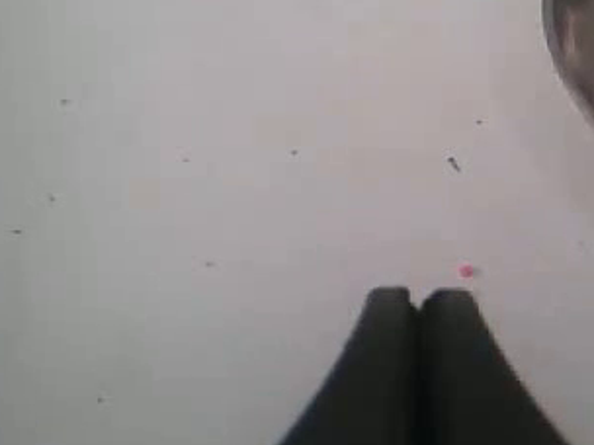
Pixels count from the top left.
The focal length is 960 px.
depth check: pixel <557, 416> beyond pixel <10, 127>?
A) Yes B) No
B) No
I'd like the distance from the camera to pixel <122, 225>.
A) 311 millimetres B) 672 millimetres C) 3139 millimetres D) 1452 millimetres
A) 311 millimetres
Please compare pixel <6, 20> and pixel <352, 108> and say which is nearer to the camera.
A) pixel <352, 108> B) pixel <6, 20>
A) pixel <352, 108>
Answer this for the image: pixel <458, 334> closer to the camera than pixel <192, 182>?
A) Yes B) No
A) Yes
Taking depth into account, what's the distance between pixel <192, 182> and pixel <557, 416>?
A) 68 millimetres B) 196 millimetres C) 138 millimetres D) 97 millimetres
C) 138 millimetres
